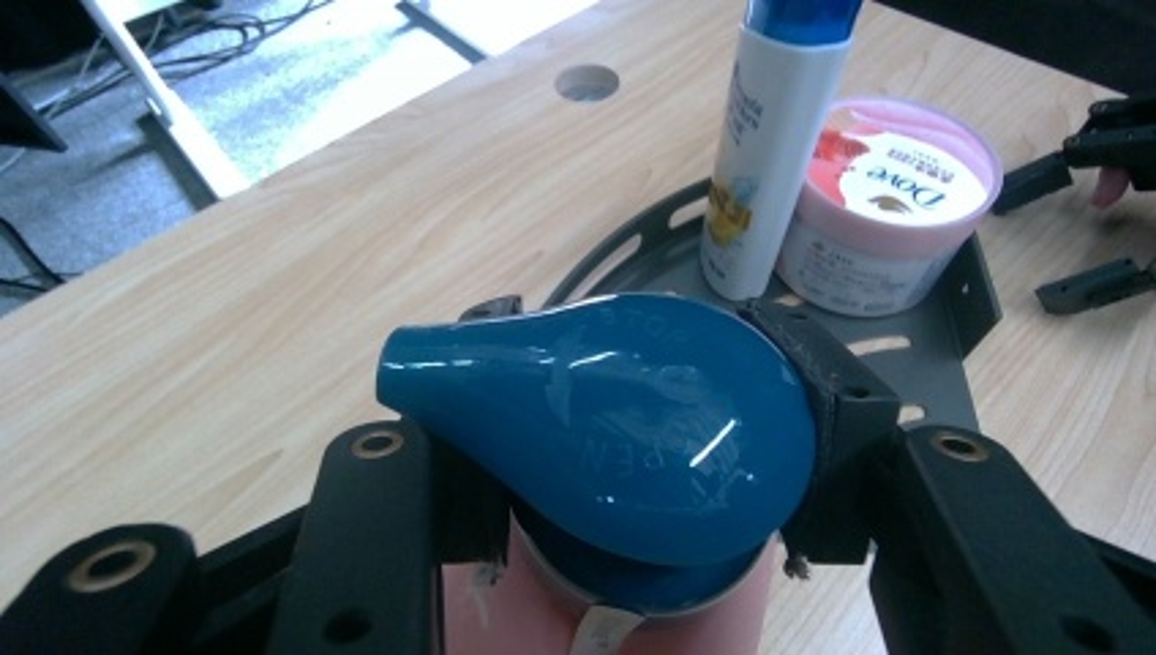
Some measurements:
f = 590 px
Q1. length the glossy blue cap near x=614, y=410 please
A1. 5.8 centimetres

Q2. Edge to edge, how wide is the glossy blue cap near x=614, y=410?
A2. 3.2 centimetres

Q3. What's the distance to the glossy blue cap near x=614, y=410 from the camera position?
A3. 7.3 centimetres

